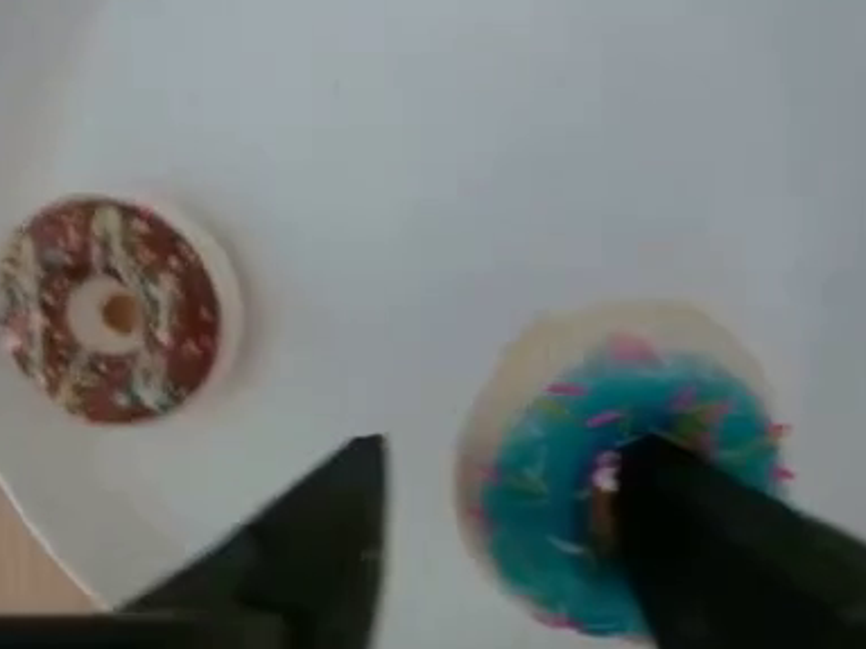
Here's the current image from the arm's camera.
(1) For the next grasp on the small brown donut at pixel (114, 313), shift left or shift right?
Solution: left
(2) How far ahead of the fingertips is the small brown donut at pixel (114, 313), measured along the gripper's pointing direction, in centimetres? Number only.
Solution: 3.7
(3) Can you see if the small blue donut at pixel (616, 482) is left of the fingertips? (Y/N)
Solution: N
